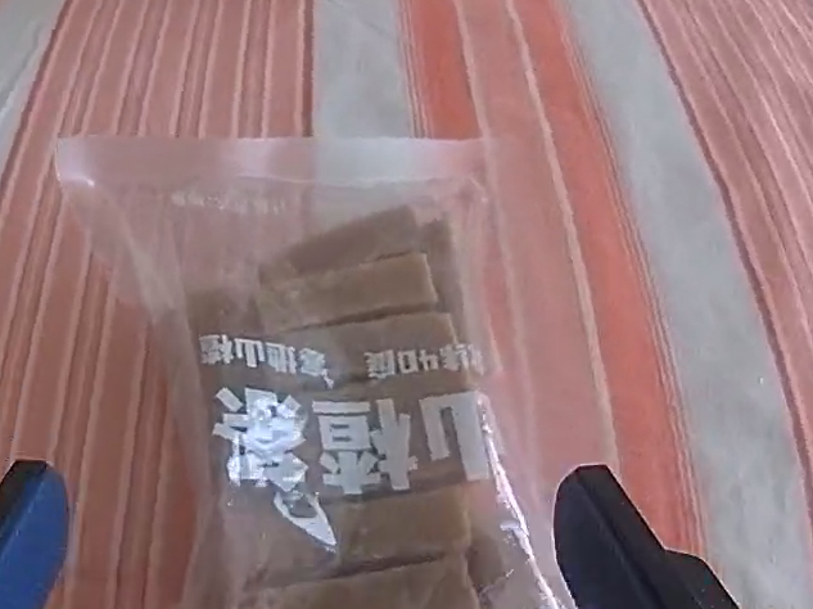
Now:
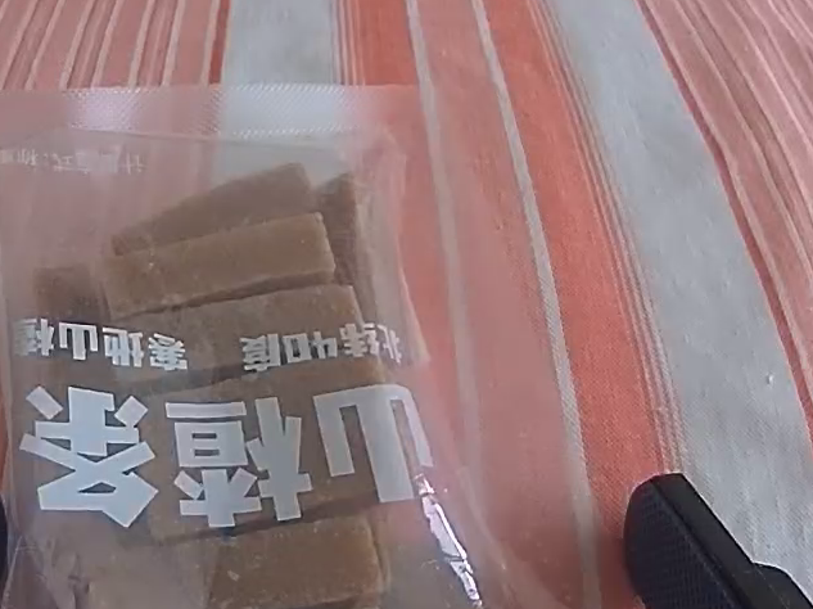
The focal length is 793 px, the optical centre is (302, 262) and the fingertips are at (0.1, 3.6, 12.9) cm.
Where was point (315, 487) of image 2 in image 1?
[420, 466]
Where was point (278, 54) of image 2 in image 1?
[359, 100]
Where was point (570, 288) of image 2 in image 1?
[604, 308]
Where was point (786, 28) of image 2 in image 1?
[788, 72]
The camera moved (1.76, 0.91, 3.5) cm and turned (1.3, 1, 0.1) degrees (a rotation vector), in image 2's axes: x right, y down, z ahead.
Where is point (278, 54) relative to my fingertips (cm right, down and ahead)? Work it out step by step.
In image 1: (359, 100)
Lens distortion: small
With the camera's turn undone = (359, 100) rotated by (-1.3, -1, -0.1) degrees = (345, 119)
Shift in x = 345 - 278 = 67 px
Pixels from centre = 345 - 302 = 43 px
Depth = (focal length * move right - pixels from centre * move ahead) / shift = (793 * 1.76 - 43 * 3.5) / 67 = (1395.68 - 150.5) / 67 = 1245.18 / 67 = 18.6 cm
Right of the camera = (x - centre x) * depth / focal length = (278 - 302) * 18.6 / 793 = -0.6 cm
Down from the camera = (y - centre y) * depth / focal length = (54 - 262) * 18.6 / 793 = -4.9 cm
Offset = (right, down, depth) - fingertips = (-0.6, -4.9, 18.6) - (0.1, 3.6, 12.9) = (-0.7, -8.5, 5.7) cm
Would the fingertips close on that exact spot? no
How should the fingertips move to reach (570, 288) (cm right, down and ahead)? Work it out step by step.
In image 1: (604, 308)
Lens distortion: small
With the camera's turn undone = (604, 308) rotated by (-1.3, -1, -0.1) degrees = (589, 325)
Shift in y = 325 - 288 = 37 px
Pixels from centre = 325 - 262 = 63 px
Depth = (focal length * move down - pixels from centre * move ahead) / shift = (793 * 0.91 - 63 * 3.5) / 37 = (721.63 - 220.5) / 37 = 501.13 / 37 = 13.5 cm
Right of the camera: about 4.8 cm
Down from the camera: about 0.5 cm
Offset = (right, down, depth) - fingertips = (4.8, 0.5, 13.5) - (0.1, 3.6, 12.9) = (4.7, -3.1, 0.6) cm
Would the fingertips close on that exact spot? no
